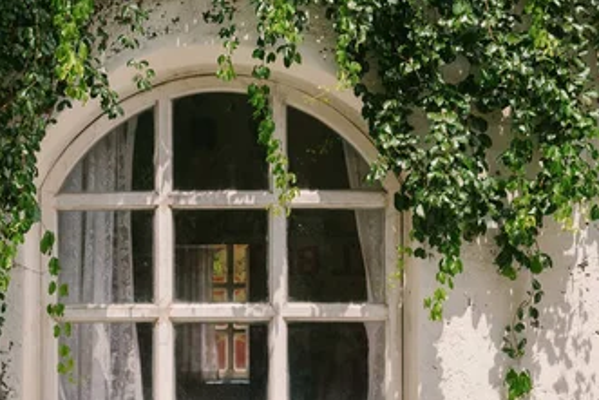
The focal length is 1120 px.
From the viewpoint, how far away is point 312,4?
158 inches

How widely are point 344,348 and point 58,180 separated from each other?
4.10 ft

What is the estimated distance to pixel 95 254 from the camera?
4168mm

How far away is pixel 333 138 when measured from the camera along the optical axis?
427 centimetres

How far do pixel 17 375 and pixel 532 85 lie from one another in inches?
81.9

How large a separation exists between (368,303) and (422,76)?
0.89m

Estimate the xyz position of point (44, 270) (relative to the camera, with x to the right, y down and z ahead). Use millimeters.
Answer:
(-950, 263, 4110)

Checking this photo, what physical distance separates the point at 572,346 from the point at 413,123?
1.00m

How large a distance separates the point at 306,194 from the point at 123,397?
102 centimetres

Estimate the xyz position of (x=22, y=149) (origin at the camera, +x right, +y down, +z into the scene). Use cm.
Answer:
(-90, -17, 360)

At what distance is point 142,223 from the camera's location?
13.8 ft

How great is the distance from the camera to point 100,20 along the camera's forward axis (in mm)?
3972

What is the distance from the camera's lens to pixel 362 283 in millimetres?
4249

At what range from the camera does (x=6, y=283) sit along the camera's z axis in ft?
11.9

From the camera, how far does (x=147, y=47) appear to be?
4002mm

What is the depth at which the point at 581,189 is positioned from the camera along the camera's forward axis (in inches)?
154

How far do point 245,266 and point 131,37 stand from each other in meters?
0.96

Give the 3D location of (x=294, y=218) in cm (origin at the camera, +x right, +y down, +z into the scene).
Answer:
(-2, 7, 424)
